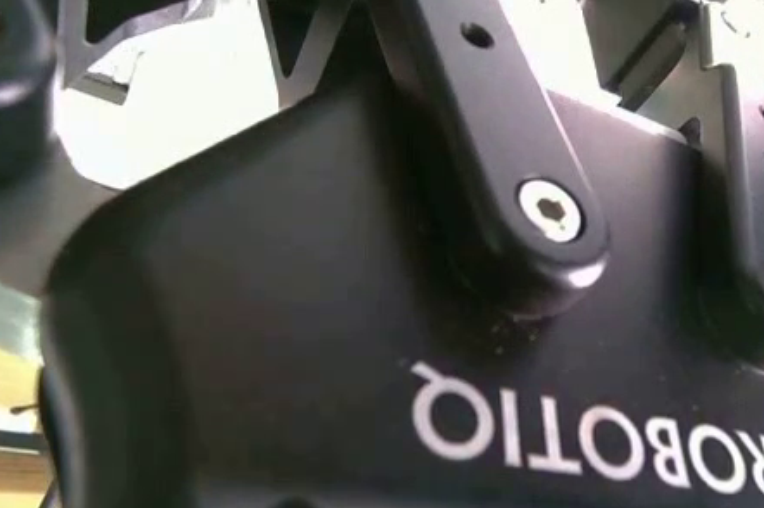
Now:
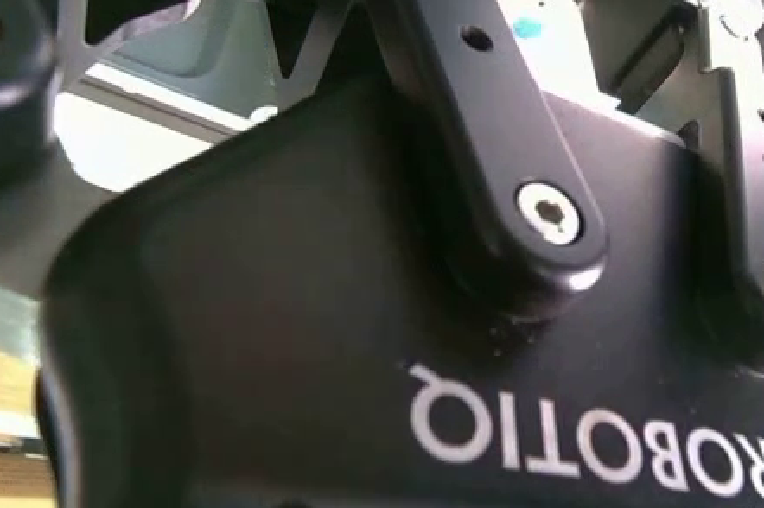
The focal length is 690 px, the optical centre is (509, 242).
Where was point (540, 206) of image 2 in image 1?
moved
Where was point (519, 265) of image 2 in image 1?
moved
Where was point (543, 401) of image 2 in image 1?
moved
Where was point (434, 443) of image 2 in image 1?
moved
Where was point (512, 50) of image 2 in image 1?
moved
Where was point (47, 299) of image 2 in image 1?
on the gripper
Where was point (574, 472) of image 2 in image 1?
moved
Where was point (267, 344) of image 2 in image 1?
on the gripper
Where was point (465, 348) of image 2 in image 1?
on the gripper
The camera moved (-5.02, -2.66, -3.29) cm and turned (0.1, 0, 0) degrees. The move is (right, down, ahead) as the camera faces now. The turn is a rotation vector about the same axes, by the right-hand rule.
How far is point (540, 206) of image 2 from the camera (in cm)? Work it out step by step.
Same point in image 1: it moved, so can't triangulate
Estimated depth: about 7.7 cm
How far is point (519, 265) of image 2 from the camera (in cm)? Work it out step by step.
Same point in image 1: it moved, so can't triangulate
Estimated depth: about 7.0 cm
